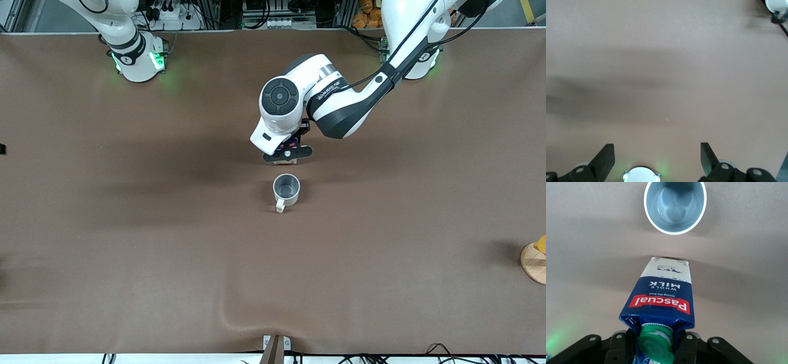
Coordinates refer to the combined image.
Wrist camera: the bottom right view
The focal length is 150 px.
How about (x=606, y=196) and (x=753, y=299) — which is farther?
(x=753, y=299)

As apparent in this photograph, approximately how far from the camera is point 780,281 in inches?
12.74

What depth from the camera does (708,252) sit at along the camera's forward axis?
1.018 feet

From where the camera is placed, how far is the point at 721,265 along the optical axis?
32.0 centimetres

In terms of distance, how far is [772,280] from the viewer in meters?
0.325

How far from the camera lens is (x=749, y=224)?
0.926 feet

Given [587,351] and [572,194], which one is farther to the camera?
[572,194]

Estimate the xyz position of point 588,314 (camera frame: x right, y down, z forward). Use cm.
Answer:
(-22.3, 11.1, 40.9)

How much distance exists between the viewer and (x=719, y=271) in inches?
12.83

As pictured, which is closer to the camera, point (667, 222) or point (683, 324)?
point (683, 324)

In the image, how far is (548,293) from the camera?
15.38 inches

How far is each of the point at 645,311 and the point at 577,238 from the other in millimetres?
295

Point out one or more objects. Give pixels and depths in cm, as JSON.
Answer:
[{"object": "milk", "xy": [659, 295], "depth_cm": 13.7}]

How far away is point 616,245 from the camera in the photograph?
321 millimetres

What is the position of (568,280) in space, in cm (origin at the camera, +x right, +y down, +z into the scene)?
(-25.4, 1.6, 36.9)

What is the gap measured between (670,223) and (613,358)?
250mm

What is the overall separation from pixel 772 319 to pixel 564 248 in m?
0.532

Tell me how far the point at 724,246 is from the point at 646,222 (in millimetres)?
168
